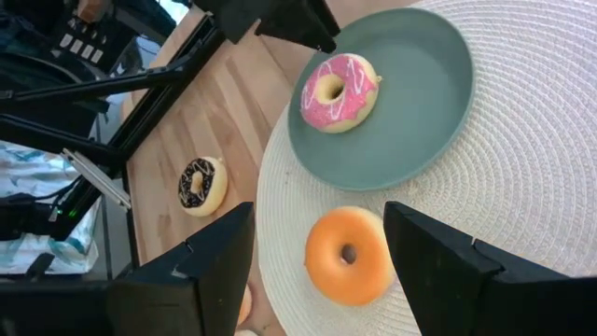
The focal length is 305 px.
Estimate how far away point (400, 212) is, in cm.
9.5
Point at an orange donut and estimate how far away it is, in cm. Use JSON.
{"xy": [350, 254], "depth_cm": 25.6}
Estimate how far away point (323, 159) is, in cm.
31.9
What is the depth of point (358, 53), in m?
0.327
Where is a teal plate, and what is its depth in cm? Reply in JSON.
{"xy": [420, 111], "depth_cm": 27.1}
